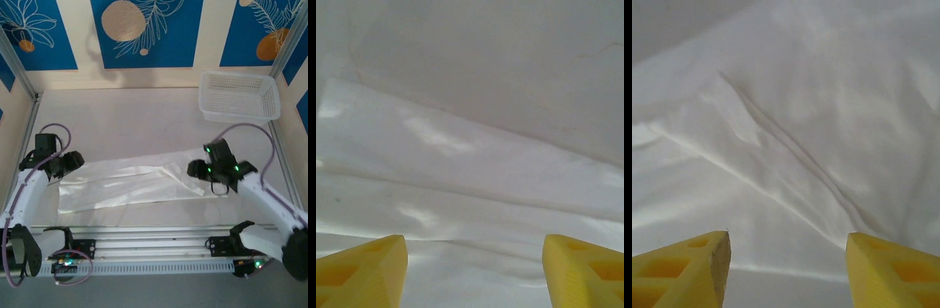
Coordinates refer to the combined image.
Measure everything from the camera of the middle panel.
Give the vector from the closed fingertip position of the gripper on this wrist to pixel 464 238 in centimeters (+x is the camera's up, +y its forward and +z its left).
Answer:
(-3.3, 10.9, 0.6)

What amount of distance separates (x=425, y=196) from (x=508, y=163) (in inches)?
2.94

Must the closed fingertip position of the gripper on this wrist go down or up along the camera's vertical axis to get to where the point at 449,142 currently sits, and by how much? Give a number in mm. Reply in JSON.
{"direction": "up", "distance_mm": 44}

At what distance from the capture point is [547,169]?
22.9 centimetres

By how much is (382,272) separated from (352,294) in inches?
0.55

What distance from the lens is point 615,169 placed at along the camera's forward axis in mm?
258

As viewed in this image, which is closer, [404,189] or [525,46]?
[404,189]

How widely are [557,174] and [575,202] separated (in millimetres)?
35

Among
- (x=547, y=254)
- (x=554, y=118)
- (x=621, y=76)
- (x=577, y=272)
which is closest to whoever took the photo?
(x=577, y=272)

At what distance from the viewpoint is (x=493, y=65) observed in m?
0.21

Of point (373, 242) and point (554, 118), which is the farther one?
point (554, 118)

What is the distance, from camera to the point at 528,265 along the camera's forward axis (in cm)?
22.3

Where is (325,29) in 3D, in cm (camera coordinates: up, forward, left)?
(8.3, 16.8, 9.7)

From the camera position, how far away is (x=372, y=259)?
7.5cm

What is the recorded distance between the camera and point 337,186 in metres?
0.17

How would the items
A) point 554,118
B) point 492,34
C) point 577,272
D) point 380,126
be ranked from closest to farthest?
point 577,272 → point 380,126 → point 492,34 → point 554,118

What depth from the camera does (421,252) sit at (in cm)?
19.3

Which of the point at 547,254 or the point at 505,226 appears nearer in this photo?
the point at 547,254

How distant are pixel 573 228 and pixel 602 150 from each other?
85mm

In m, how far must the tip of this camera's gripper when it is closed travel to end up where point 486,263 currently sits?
0.13

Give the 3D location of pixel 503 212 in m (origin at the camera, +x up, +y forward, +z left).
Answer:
(-0.049, 0.213, -0.029)

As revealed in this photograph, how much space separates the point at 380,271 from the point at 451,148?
0.438 ft

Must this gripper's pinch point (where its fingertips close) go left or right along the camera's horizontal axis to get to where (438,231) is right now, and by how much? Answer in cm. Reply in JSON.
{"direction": "left", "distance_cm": 2.6}

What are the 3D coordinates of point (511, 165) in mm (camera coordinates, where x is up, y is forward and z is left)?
(-10, 217, -36)

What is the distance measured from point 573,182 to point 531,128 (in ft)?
0.22

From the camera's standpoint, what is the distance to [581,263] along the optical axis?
0.234 ft

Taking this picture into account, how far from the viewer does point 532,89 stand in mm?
223
